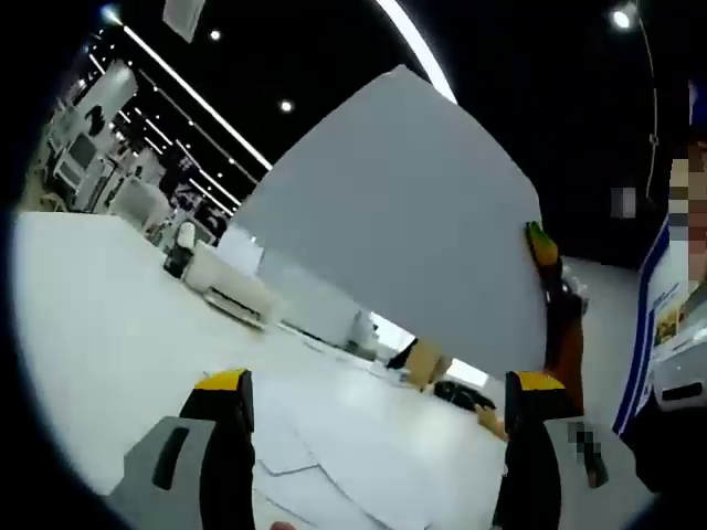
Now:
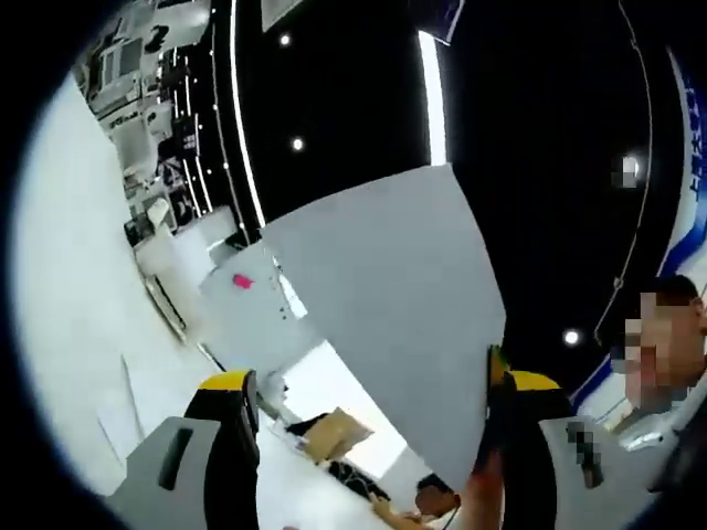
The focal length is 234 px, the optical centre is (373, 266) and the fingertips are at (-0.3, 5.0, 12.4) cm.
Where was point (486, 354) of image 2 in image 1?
[524, 235]
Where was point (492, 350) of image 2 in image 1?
[529, 229]
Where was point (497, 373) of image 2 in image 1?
[543, 252]
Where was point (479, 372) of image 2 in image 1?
[521, 255]
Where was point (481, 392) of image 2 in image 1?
[528, 274]
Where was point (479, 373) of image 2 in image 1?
[522, 256]
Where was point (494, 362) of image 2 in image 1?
[535, 242]
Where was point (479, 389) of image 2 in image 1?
[526, 271]
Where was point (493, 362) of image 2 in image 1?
[534, 242]
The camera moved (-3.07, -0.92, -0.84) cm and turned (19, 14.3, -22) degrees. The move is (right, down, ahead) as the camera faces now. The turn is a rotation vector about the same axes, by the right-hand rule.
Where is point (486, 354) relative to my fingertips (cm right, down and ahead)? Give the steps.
Same point in image 1: (524, 235)
Lens distortion: too large to triangulate
Estimated depth ≈ 20.8 cm
Right of the camera ≈ 11.6 cm
Down from the camera ≈ 9.1 cm
From the fingertips = (right, down, depth) − fingertips = (11.6, 9.1, 20.8) − (-0.3, 5.0, 12.4) = (11.9, 4.1, 8.4) cm
Between the fingers? no
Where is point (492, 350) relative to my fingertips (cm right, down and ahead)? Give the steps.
Same point in image 1: (529, 229)
Lens distortion: too large to triangulate
Estimated depth ≈ 21.3 cm
Right of the camera ≈ 12.5 cm
Down from the camera ≈ 8.9 cm
From the fingertips = (right, down, depth) − fingertips = (12.5, 8.9, 21.3) − (-0.3, 5.0, 12.4) = (12.8, 3.9, 8.9) cm
Between the fingers? no
